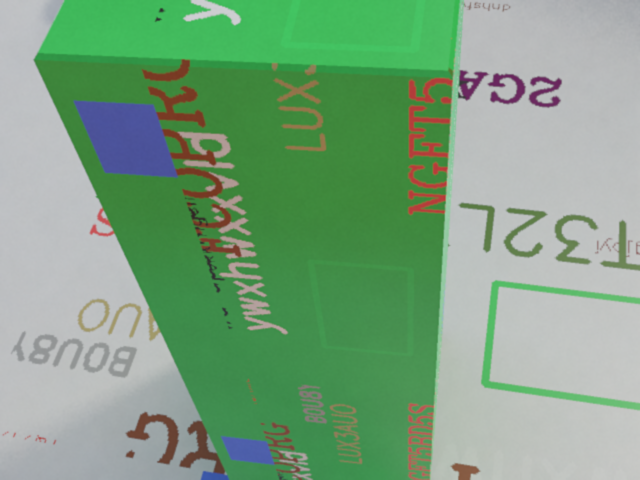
Prompt: Could you figure out which of pixel (338, 249) and pixel (538, 156) is farther away?
Response: Pixel (538, 156)

Prompt: Guess how far pixel (187, 265) is from the lens.
Response: Approx. 7 in

Prompt: Depth to pixel (197, 358), please.
Response: Approx. 9 in

Prompt: I need to know: is pixel (431, 216) over 5 in from the camera?
Response: Yes

